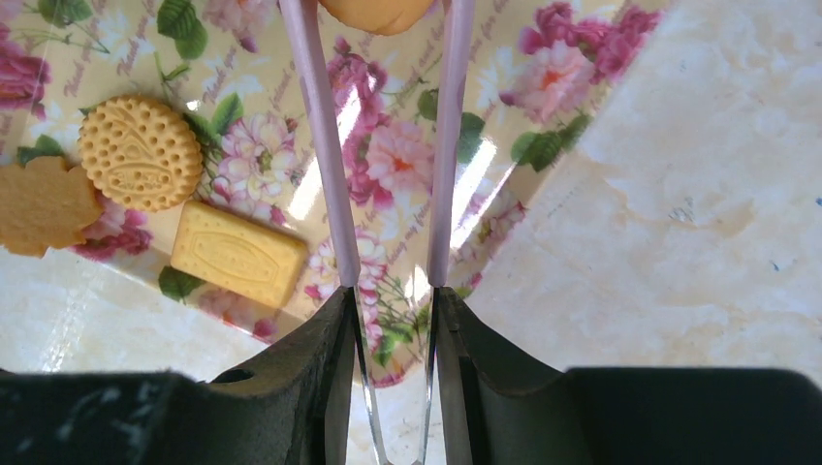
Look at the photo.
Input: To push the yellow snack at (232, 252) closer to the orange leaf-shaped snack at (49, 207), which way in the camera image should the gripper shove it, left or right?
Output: left
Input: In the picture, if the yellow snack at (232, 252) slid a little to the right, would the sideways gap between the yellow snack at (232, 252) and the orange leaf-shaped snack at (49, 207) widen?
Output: yes
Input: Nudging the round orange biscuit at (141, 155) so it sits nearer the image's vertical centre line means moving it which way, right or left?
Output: right
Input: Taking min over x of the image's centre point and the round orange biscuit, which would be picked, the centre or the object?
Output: the object
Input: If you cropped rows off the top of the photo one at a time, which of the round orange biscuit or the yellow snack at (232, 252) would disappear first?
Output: the round orange biscuit
